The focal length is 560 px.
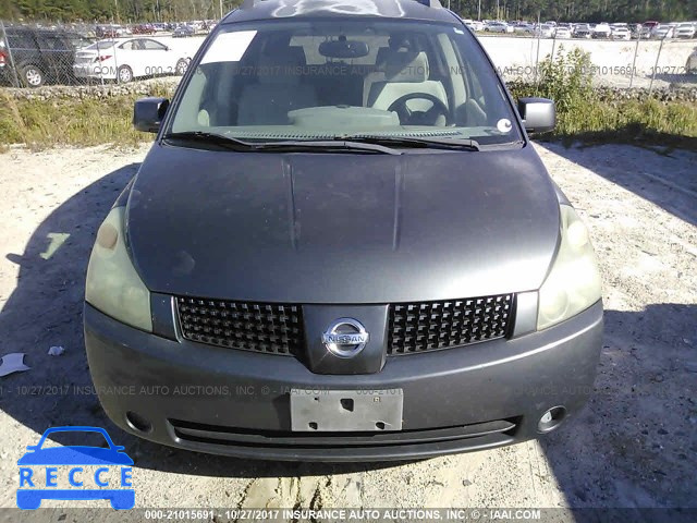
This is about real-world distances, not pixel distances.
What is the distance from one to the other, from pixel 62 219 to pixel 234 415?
3879 millimetres

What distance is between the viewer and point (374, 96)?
9.73ft

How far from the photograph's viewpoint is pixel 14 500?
215cm

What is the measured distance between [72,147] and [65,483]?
625 cm

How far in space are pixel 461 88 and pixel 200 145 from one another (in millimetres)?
1475

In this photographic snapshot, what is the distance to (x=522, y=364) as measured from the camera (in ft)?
6.01

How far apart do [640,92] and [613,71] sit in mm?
8820

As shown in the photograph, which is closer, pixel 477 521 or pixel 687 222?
pixel 477 521

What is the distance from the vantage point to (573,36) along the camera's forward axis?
3562 cm

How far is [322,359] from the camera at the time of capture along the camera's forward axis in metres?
1.77

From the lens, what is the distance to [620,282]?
3.81 m

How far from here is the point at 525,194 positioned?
2.21 m

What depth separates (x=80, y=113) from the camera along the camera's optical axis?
9.38 metres

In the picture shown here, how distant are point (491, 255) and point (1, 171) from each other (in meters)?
6.31

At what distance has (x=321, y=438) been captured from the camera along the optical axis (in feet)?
6.13

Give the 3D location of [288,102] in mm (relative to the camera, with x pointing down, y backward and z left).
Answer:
(-826, -2898, 315)

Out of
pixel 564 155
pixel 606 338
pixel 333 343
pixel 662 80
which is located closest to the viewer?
pixel 333 343

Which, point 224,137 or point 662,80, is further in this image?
point 662,80

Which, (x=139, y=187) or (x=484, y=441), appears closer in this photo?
(x=484, y=441)

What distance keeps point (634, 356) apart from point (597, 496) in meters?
1.09

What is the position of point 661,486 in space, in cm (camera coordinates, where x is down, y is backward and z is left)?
(88, -219, -123)

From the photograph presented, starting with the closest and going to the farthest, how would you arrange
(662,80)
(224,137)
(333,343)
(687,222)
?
(333,343)
(224,137)
(687,222)
(662,80)

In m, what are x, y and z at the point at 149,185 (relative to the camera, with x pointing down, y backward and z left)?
(-0.31, -2.29, 0.82)
